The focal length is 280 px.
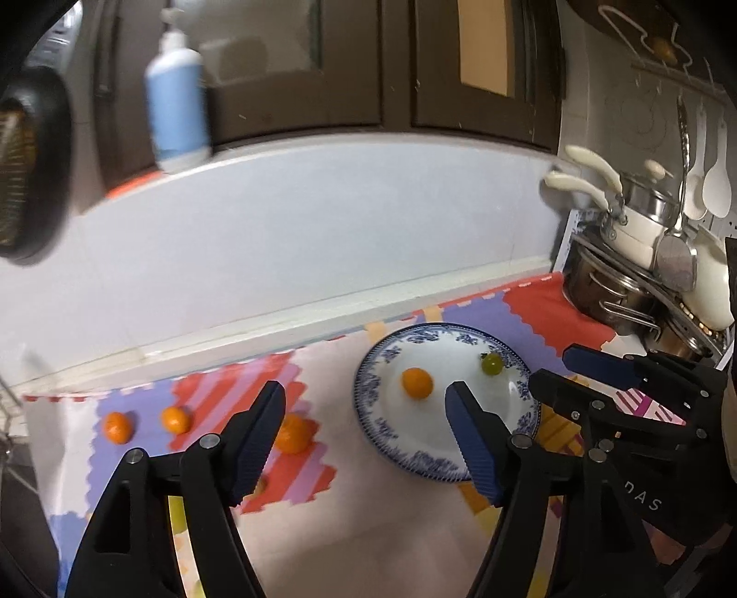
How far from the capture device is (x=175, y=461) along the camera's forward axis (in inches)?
2.57

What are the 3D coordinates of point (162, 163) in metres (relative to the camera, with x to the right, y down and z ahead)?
(-0.199, -0.146, 0.196)

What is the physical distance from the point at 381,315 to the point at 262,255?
0.173 m

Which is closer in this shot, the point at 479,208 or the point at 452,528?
the point at 452,528

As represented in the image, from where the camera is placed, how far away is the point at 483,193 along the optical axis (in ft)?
1.104

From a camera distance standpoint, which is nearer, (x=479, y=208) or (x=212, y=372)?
(x=212, y=372)

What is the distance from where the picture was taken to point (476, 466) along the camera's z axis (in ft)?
0.251

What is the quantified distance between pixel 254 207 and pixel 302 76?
0.171 m

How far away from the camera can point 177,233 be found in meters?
0.230

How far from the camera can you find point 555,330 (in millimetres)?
380

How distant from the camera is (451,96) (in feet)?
0.971

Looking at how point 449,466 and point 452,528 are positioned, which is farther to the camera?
point 449,466

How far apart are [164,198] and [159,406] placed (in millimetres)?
248

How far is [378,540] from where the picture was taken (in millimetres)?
182

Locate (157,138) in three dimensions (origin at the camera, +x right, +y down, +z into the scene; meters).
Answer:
(-0.198, -0.166, 0.175)

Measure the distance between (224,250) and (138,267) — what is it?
4.06 inches

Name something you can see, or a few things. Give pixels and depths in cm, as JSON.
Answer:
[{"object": "orange fruit", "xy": [417, 383], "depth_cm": 28.7}, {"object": "colourful mat", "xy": [530, 313], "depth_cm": 41.2}, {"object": "blue-patterned plate", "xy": [369, 391], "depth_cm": 29.9}, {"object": "green fruit", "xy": [492, 364], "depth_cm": 30.7}]

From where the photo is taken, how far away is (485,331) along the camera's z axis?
1.242ft
